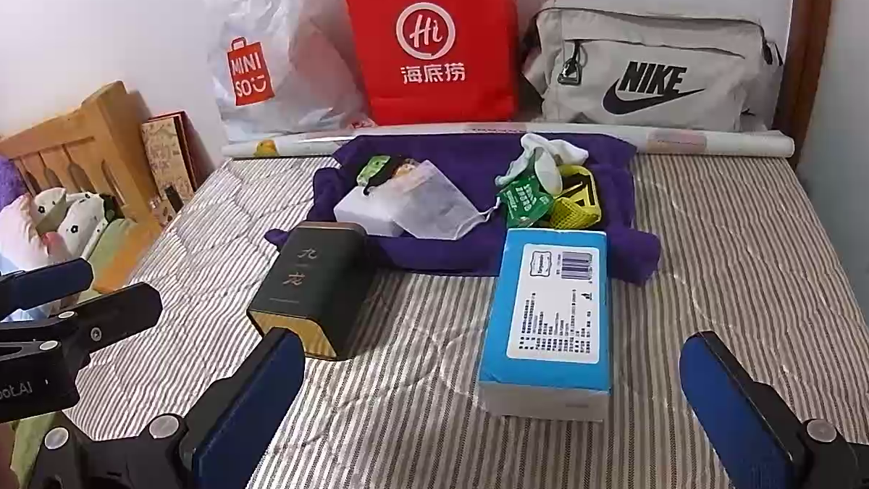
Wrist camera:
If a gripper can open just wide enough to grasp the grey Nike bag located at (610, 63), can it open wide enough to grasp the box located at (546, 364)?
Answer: yes
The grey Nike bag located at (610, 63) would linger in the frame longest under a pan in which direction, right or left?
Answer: right
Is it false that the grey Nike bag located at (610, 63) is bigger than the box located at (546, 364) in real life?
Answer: no
